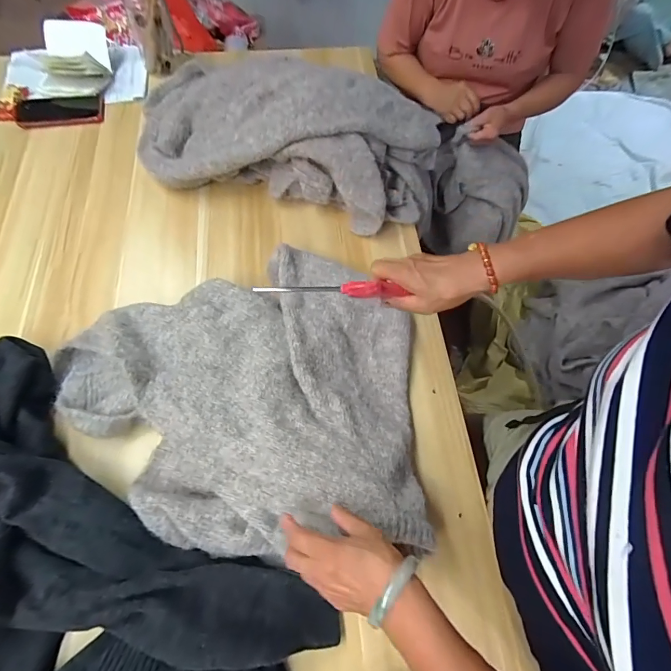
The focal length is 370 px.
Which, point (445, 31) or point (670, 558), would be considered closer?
point (670, 558)

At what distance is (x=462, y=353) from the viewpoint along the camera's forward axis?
1388 mm

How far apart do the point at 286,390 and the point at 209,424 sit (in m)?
0.111

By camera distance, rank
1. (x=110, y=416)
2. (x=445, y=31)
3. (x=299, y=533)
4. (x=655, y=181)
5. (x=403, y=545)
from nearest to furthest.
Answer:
(x=299, y=533)
(x=403, y=545)
(x=110, y=416)
(x=445, y=31)
(x=655, y=181)

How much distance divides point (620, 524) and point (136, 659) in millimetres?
467

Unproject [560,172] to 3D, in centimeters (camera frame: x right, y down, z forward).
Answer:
(104.2, -75.7, 171.4)

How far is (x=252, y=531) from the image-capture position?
17.76 inches

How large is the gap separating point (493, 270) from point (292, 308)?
299 millimetres

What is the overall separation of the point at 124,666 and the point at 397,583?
0.987 ft

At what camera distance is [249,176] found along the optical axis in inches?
28.25

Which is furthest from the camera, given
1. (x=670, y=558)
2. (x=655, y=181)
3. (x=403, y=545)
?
(x=655, y=181)

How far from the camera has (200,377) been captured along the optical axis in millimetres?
528

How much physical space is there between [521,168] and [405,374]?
2.276 ft

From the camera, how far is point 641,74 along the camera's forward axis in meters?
1.949

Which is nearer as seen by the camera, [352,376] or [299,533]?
[299,533]

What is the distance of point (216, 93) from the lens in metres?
0.704

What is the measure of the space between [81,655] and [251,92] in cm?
83.0

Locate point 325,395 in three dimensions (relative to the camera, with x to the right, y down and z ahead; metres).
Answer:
(-0.013, 0.084, 0.515)

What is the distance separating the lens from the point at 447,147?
0.926m

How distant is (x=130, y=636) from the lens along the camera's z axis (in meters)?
0.388

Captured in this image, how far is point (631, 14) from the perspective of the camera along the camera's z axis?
5.977ft

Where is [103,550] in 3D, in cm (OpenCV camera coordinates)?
(-27.6, 25.6, 43.9)

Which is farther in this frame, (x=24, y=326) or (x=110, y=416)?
(x=24, y=326)
